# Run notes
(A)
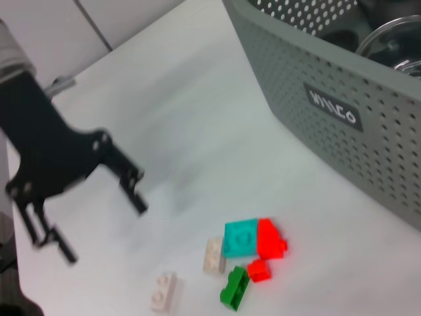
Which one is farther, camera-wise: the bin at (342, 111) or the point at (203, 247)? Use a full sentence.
When the bin at (342, 111) and the point at (203, 247) are compared by camera distance, the farther is the point at (203, 247).
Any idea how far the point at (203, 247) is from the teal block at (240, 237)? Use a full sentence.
Measured in 3D, the distance from the point at (203, 247) to the teal block at (240, 237) is 42mm.
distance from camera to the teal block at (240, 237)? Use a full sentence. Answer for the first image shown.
The camera is separated from the teal block at (240, 237) by 345mm.
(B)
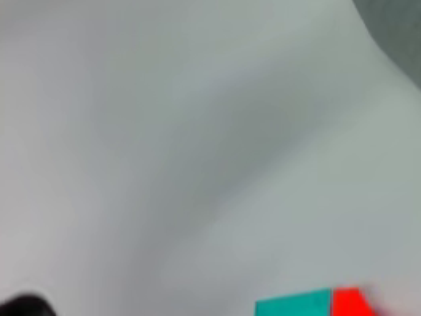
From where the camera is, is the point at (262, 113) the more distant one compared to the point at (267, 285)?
Yes.
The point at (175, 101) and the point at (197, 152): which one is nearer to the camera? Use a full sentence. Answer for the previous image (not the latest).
In the depth comparison of the point at (175, 101) and the point at (197, 152), the closer one is the point at (197, 152).
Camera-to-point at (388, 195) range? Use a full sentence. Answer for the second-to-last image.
Seen from the camera, the point at (388, 195) lies at a depth of 288mm.
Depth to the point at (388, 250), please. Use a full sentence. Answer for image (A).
The camera sees the point at (388, 250) at a depth of 296mm.
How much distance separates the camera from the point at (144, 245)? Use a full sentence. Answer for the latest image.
Looking through the camera, the point at (144, 245) is about 430mm away.
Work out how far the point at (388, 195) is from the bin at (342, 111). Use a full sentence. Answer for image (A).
Measured in 3D, the distance from the point at (388, 195) to the bin at (342, 111) is 74mm.
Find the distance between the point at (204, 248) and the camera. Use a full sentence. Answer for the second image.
The estimated depth of the point at (204, 248) from the camera is 413mm.
